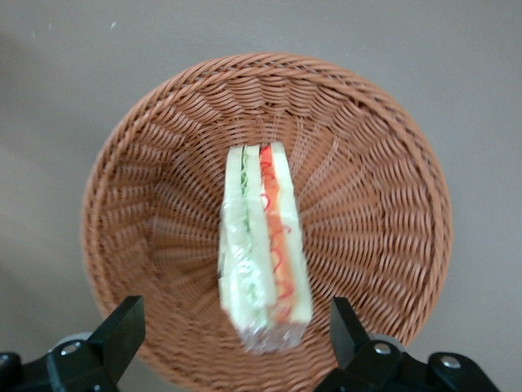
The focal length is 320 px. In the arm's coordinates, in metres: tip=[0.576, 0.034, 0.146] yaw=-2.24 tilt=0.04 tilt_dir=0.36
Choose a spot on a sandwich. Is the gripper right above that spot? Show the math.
Sandwich: at (263, 248)
Where the gripper would land: (243, 283)
Gap right in the image ≈ 0.011 m
Gap up in the image ≈ 0.016 m
Image right, in the arm's axes = (cos(yaw), sin(yaw)) = (cos(-2.24), sin(-2.24)) = (-0.620, -0.784)
Image up, in the arm's axes = (-sin(yaw), cos(yaw)) = (0.784, -0.620)
Move = gap right · image right + gap up · image up = 0.011 · (-0.620, -0.784) + 0.016 · (0.784, -0.620) = (0.006, -0.019) m
New position = tip + move = (0.576, 0.034) + (0.006, -0.019) = (0.582, 0.015) m
Length of the move = √(0.006² + (-0.019)²) = 0.01992 m
Lined up (within 0.02 m)? 0.01992 < 0.02, so yes
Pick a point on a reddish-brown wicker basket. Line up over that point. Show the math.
Reddish-brown wicker basket: at (366, 204)
Where the gripper would land: (243, 283)
Gap right in the image ≈ 0.102 m
Gap up in the image ≈ 0.030 m
Image right, in the arm's axes = (cos(yaw), sin(yaw)) = (cos(-2.24), sin(-2.24)) = (-0.620, -0.784)
Image up, in the arm's axes = (-sin(yaw), cos(yaw)) = (0.784, -0.620)
Move = gap right · image right + gap up · image up = 0.102 · (-0.620, -0.784) + 0.030 · (0.784, -0.620) = (-0.040, -0.099) m
New position = tip + move = (0.576, 0.034) + (-0.040, -0.099) = (0.536, -0.065) m
Length of the move = √((-0.040)² + (-0.099)²) = 0.107 m
Lined up before moving (within 0.02 m)? 0.107 ≥ 0.02, so no
